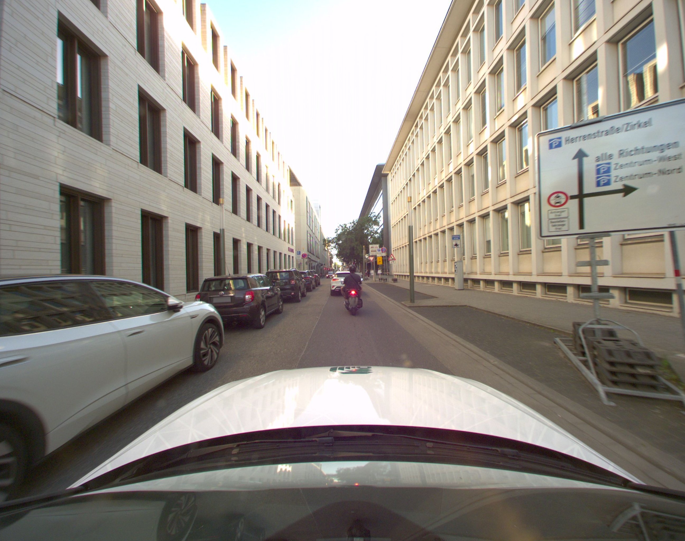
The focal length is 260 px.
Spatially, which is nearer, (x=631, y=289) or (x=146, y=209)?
(x=631, y=289)

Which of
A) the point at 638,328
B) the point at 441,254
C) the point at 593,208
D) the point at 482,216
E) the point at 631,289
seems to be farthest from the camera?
the point at 441,254

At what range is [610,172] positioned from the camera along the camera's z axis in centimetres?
348

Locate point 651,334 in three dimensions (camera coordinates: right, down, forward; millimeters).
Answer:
(5706, 1160, 4636)

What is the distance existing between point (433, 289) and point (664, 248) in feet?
34.8

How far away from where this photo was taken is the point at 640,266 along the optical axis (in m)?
6.23

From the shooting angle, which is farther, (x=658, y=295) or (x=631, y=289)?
(x=631, y=289)

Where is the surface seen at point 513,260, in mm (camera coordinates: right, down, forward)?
(7211, -427, 10653)

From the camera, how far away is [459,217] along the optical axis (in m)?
15.8

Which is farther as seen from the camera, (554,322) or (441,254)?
(441,254)

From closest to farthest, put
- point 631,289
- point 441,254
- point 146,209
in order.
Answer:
point 631,289 → point 146,209 → point 441,254

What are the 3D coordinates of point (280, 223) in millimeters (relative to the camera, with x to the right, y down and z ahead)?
(-6952, -5306, 29153)

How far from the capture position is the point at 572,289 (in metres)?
8.07

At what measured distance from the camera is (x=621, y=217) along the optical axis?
345 cm

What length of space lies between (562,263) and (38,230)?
14022mm

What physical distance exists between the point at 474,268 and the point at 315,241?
58.4m

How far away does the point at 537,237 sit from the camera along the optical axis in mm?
3944

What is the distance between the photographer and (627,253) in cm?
652

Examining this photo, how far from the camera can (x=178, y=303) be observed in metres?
3.32

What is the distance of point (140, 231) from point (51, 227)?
8.66ft

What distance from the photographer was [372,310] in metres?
9.92

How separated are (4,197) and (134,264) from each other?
3.33 meters

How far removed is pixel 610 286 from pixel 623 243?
1156 mm
